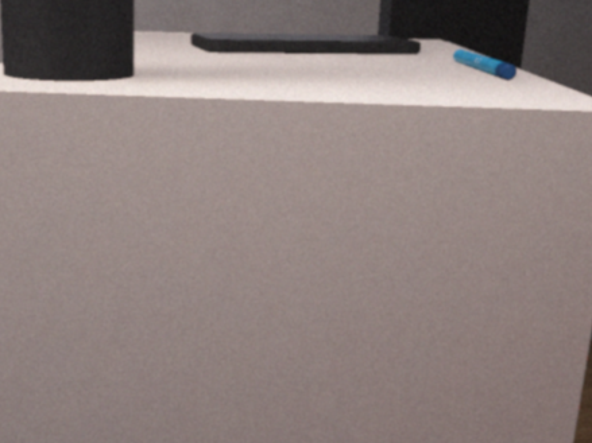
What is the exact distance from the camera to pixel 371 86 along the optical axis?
0.411 meters

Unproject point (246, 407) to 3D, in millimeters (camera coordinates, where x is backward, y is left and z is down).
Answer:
(-382, 21, 79)

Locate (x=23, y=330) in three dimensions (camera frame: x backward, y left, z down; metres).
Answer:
(-0.372, 0.114, 0.046)

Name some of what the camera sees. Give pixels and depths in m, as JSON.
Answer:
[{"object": "phone", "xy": [304, 43], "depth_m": 0.580}, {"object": "pen", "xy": [486, 65], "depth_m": 0.483}]

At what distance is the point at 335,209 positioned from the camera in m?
0.360

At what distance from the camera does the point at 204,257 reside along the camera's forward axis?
36.5 cm

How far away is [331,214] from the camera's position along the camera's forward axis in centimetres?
36.1

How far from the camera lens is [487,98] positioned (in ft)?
1.253

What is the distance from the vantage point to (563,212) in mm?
362

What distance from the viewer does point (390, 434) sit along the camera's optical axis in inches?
15.16

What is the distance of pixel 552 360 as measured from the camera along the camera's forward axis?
1.238 feet
